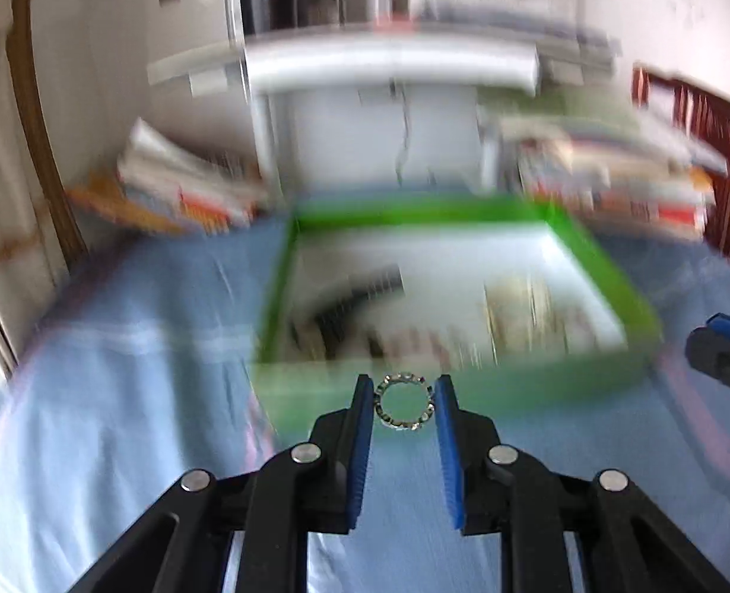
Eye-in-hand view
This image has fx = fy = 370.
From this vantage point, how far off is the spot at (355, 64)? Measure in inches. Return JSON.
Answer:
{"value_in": 9.6}
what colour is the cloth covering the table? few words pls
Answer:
Blue, with some paler stripes
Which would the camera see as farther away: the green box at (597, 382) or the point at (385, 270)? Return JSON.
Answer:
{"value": "point at (385, 270)"}
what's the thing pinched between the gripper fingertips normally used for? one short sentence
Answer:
It looks like a ring, which is normally worn on a finger as jewellery.
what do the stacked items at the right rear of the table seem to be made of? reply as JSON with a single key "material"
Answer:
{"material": "paper"}
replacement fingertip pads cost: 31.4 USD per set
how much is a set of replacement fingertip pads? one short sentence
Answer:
A set of replacement fingertip pads costs 31.4 USD.
